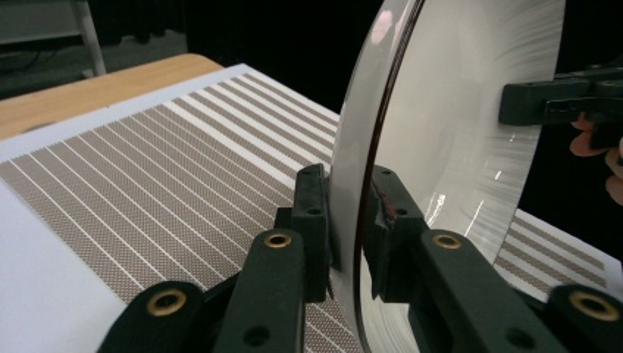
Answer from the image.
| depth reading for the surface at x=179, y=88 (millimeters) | 370 |
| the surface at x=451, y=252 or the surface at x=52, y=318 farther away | surface at x=52, y=318 |
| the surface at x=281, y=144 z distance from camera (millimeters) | 330 |
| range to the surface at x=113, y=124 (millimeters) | 306 |
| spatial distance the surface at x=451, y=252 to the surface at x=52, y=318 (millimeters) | 221 |
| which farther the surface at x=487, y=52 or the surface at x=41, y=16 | surface at x=41, y=16 |
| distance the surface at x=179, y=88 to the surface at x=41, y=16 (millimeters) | 1276 |
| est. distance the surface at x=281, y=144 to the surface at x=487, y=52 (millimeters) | 208 |
